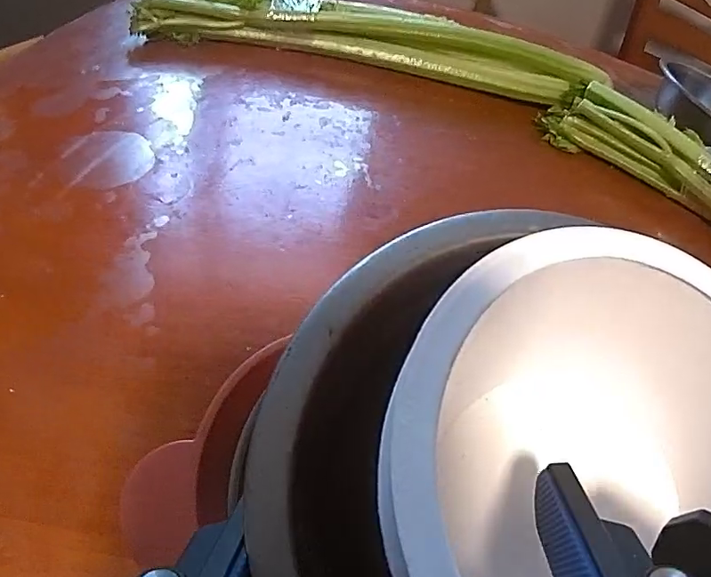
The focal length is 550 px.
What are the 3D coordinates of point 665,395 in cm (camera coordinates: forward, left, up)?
(12.3, -8.0, -2.7)

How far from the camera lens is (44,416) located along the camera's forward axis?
0.644ft

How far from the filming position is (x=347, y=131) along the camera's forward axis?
360mm

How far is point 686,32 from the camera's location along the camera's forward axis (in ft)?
3.182

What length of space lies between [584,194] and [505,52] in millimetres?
143

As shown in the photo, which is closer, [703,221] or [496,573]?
[496,573]

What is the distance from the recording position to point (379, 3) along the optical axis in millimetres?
547

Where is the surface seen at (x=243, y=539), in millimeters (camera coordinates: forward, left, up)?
(88, 21, -44)

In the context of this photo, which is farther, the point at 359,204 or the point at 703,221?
the point at 703,221

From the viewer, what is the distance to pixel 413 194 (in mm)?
330

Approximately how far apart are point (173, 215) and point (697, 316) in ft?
0.819

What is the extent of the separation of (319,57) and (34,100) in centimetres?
22.7

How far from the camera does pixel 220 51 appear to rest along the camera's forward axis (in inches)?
15.87

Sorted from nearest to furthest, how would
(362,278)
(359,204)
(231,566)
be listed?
1. (231,566)
2. (362,278)
3. (359,204)

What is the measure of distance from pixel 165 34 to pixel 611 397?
42.4cm

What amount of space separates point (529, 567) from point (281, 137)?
29.4 centimetres

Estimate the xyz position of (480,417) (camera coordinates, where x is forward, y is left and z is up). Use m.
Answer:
(0.129, -0.031, -0.032)

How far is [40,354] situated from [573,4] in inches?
54.72

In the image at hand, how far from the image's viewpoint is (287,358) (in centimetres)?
9.9

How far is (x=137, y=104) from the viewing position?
0.339 m

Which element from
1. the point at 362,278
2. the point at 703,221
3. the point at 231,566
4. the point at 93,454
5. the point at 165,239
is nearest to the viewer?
the point at 231,566

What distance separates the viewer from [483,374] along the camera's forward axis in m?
0.126
